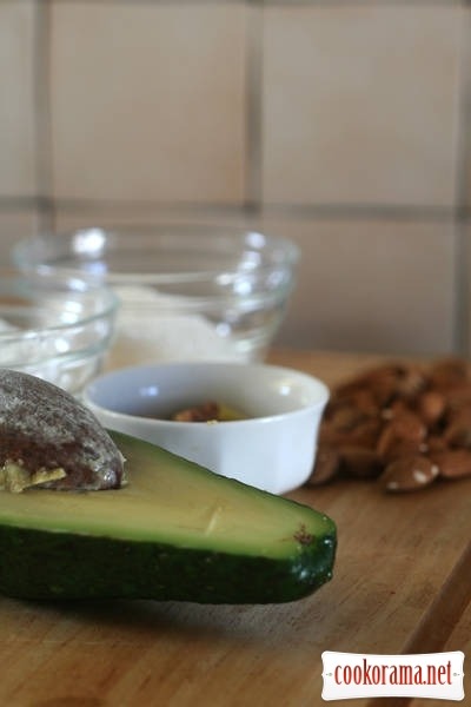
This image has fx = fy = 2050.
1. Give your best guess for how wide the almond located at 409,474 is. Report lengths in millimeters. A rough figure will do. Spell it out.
Fourteen millimetres.
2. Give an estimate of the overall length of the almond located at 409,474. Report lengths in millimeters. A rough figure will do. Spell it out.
Twenty-five millimetres.
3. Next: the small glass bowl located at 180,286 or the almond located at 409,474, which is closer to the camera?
The almond.
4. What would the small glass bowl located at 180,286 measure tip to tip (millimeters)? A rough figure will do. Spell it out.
One hundred thirty-four millimetres.
